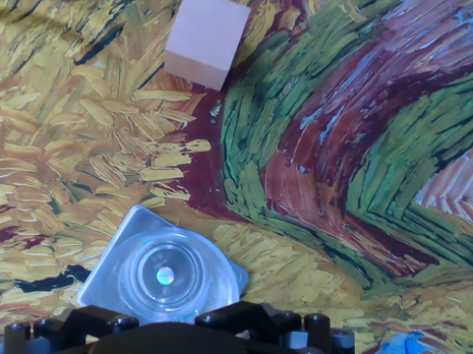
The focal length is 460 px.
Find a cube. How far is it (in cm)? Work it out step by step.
Location: (211, 19)
Opposite edges: (172, 27), (236, 50)
Size in pixels = sqrt((236 - 172)**2 + (50 - 27)**2) = 68 px
Real size ~ 5.8 cm
Depth = focal length * real size / size in pixels = 460 * 5.8 / 68 = 39.2 cm
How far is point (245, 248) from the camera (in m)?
0.433
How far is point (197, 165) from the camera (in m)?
0.439
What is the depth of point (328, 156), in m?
0.441
